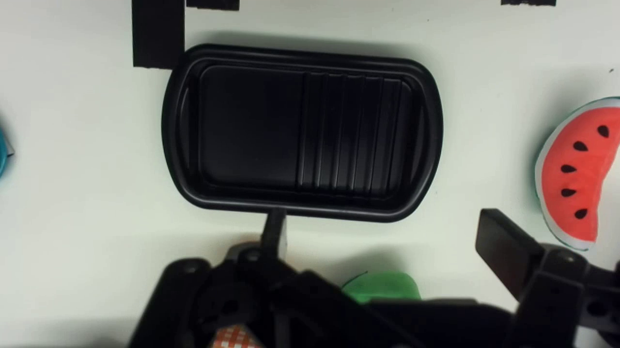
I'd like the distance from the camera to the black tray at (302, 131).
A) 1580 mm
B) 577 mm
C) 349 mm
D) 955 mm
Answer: C) 349 mm
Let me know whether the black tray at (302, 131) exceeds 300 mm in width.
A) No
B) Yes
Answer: A) No
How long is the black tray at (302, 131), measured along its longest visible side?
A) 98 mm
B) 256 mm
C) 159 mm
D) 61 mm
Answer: B) 256 mm
